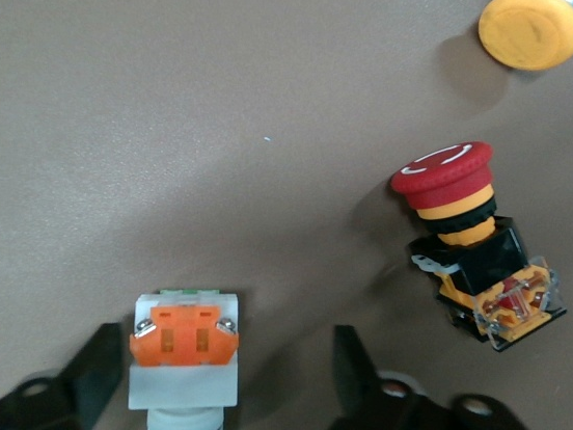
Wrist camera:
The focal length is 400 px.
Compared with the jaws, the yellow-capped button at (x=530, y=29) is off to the right.
